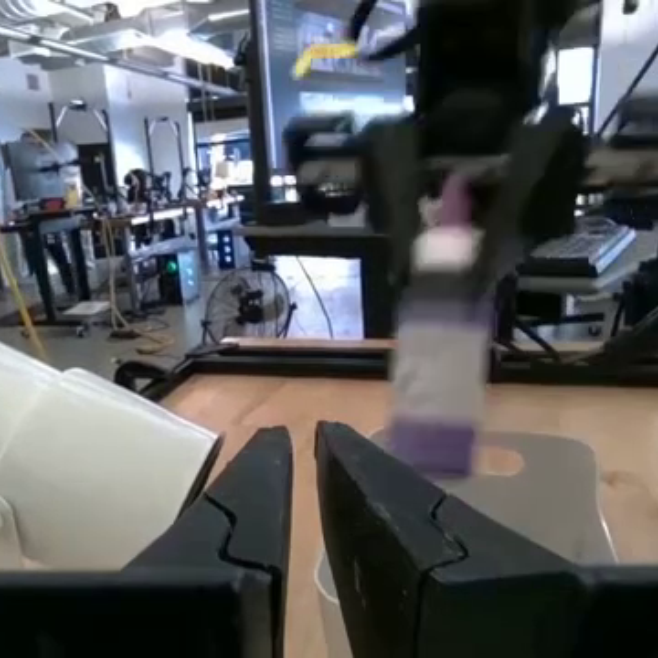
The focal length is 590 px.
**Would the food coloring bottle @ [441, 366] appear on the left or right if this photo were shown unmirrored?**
Right

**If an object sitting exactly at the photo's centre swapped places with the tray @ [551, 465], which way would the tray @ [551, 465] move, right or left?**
Left

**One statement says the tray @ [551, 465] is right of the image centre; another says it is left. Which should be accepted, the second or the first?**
The first

